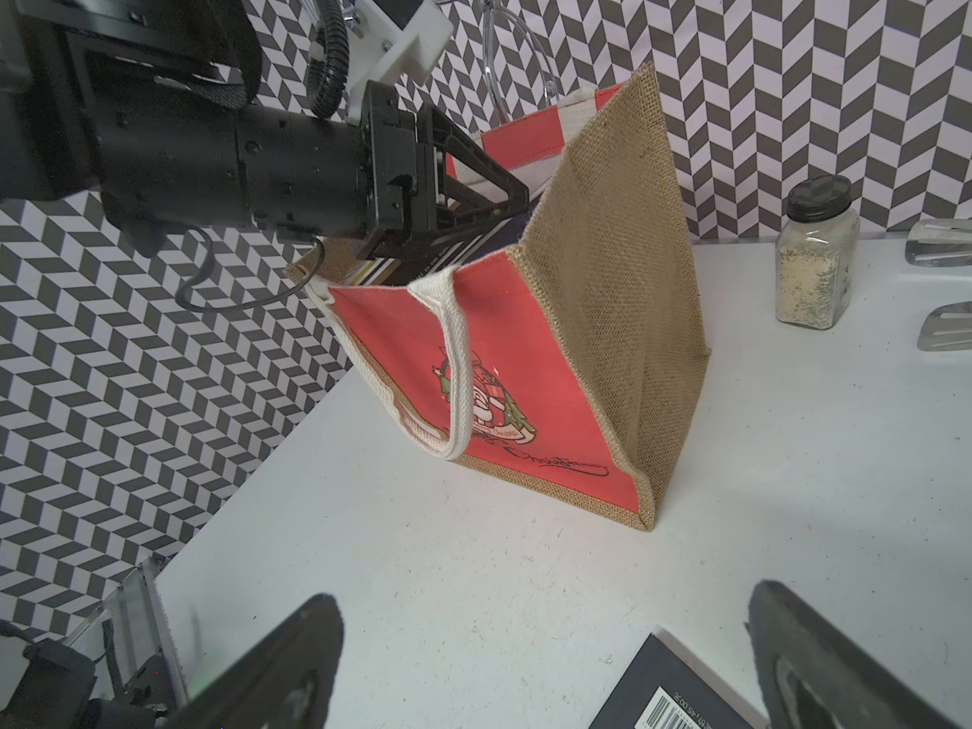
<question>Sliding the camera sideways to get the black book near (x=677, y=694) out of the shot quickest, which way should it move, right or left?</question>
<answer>Left</answer>
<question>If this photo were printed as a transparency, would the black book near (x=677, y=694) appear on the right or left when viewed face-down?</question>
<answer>Left</answer>
